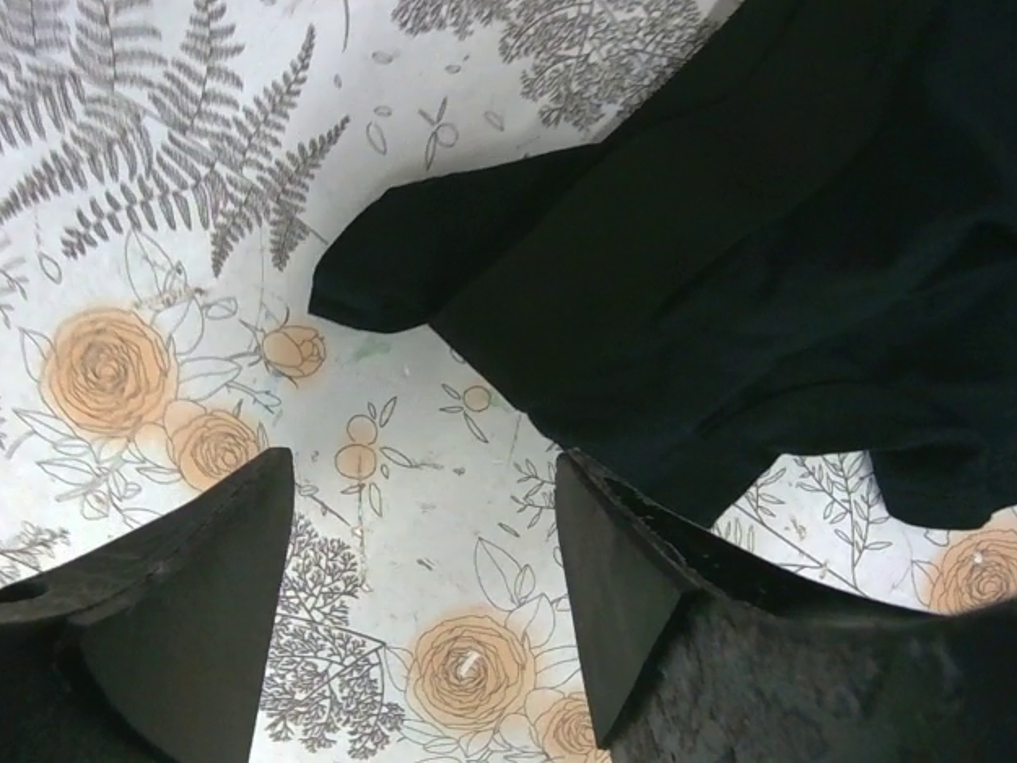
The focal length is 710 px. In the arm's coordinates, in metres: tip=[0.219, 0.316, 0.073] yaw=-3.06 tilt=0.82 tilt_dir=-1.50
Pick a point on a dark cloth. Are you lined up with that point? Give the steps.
Dark cloth: at (796, 275)
Spot straight below the gripper: (421, 424)
Gap right in the image ≈ 0.089 m
Gap up in the image ≈ 0.042 m
Image right, in the arm's axes = (cos(yaw), sin(yaw)) = (cos(-3.06), sin(-3.06)) = (-0.997, -0.082)
Image up, in the arm's axes = (-sin(yaw), cos(yaw)) = (0.082, -0.997)
Move = gap right × image right + gap up × image up = 0.089 × (-0.997, -0.082) + 0.042 × (0.082, -0.997) = (-0.085, -0.049) m
Goal = tip + move = (0.219, 0.316) + (-0.085, -0.049) = (0.134, 0.267) m
Length of the move = √((-0.085)² + (-0.049)²) = 0.098 m
Lined up (within 0.02 m)? 0.098 ≥ 0.02, so no
